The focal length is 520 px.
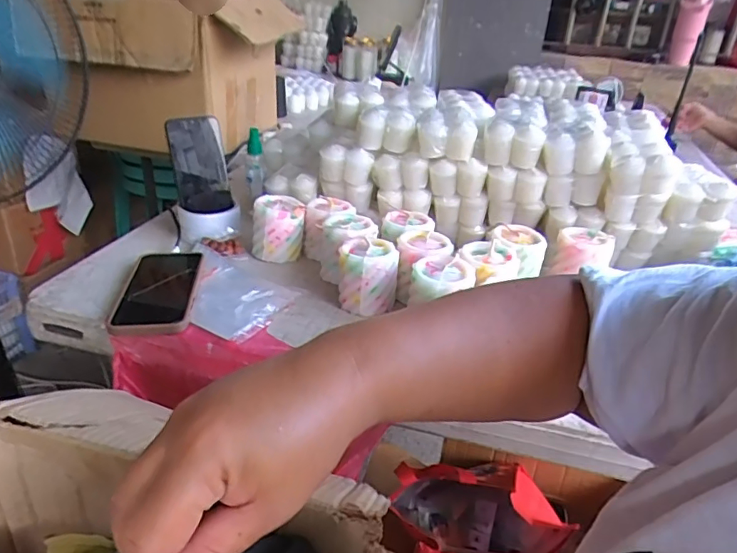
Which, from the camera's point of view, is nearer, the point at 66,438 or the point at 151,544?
the point at 151,544

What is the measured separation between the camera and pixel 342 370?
0.237m

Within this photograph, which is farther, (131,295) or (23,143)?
(23,143)

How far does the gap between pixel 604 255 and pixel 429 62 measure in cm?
152.8

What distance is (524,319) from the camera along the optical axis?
0.302 metres

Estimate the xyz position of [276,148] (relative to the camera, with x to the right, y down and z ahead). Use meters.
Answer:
(-0.156, -0.216, 0.875)

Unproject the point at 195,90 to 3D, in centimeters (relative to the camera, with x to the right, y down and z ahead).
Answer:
(-34.0, -36.6, 102.0)

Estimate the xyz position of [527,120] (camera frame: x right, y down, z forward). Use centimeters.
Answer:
(21.4, -21.1, 69.9)

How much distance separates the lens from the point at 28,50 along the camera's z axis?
107.3 centimetres

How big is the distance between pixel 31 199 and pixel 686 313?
1.694 m

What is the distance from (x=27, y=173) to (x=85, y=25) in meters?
0.683

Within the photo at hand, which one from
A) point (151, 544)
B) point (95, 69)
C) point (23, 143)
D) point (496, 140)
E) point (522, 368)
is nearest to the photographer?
point (151, 544)

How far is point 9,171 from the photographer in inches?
55.33

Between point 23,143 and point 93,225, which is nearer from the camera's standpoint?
point 23,143

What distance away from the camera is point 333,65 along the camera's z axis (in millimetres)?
2090

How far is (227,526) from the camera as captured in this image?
209mm

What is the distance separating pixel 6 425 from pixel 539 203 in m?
0.629

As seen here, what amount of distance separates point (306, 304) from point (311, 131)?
36.0 cm

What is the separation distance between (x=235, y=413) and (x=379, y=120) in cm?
56.1

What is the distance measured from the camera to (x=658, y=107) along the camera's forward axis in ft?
6.112

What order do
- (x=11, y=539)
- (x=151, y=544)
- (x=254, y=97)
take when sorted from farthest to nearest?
(x=254, y=97) → (x=11, y=539) → (x=151, y=544)

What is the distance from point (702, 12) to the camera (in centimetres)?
186.6

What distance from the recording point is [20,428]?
0.374m
